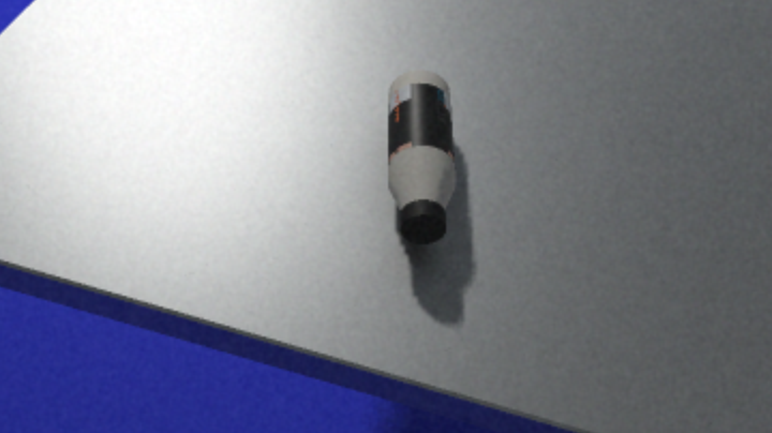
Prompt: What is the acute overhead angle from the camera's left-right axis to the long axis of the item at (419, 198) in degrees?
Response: 90 deg

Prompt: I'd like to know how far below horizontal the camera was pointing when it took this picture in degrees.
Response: 49 deg

